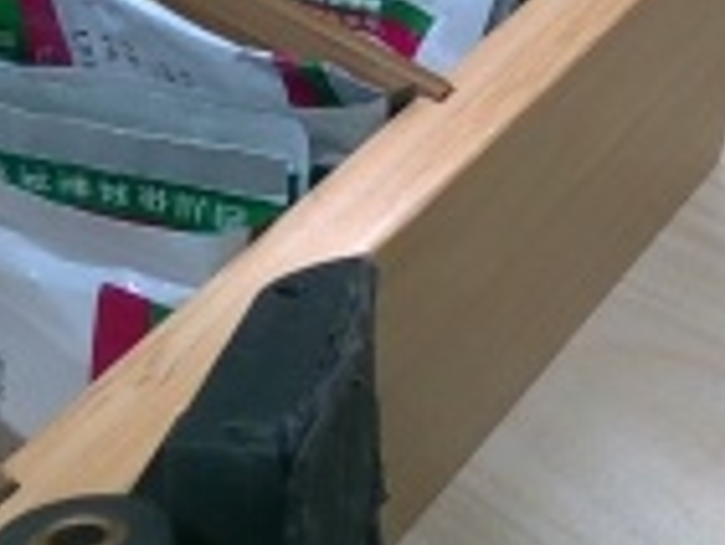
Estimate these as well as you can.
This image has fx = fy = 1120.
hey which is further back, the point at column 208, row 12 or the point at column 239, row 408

The more distant is the point at column 208, row 12.

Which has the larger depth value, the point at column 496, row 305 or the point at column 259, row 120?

The point at column 496, row 305 is further away.

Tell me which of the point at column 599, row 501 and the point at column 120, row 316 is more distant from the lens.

Farther: the point at column 599, row 501

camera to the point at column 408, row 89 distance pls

The point at column 408, row 89 sits about 14.1 centimeters away.

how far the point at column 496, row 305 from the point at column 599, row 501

Estimated: 4.4 centimeters.

